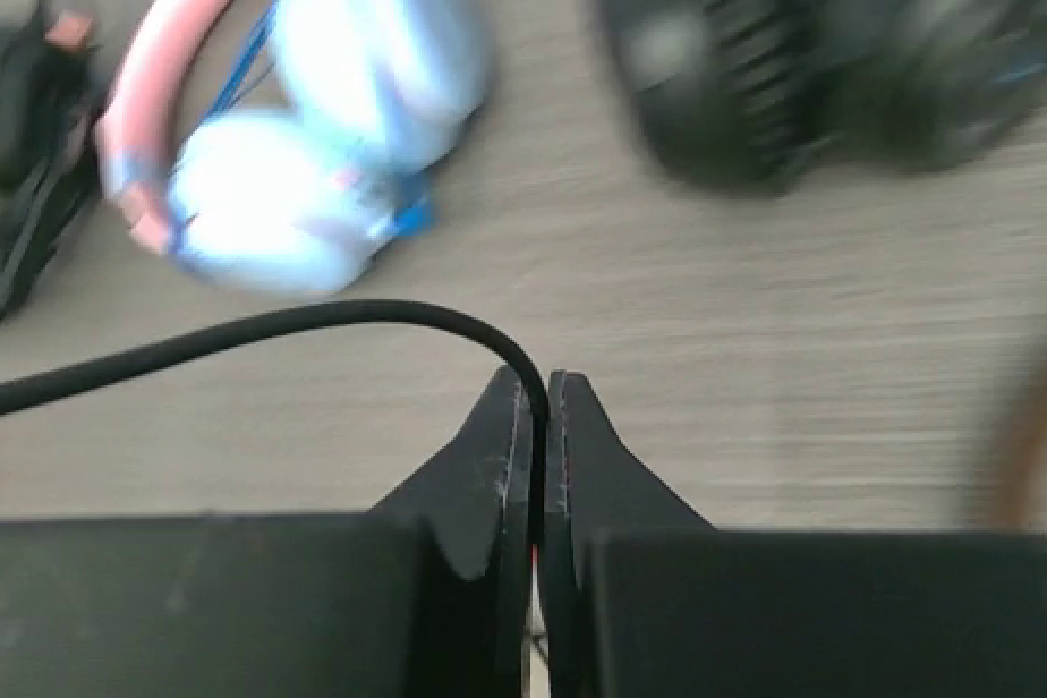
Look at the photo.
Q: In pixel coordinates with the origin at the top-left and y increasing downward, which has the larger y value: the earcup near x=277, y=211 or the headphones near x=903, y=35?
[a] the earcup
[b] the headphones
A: [a] the earcup
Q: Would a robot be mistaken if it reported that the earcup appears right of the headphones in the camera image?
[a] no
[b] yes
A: [b] yes
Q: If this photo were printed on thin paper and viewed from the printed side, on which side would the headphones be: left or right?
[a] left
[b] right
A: [b] right
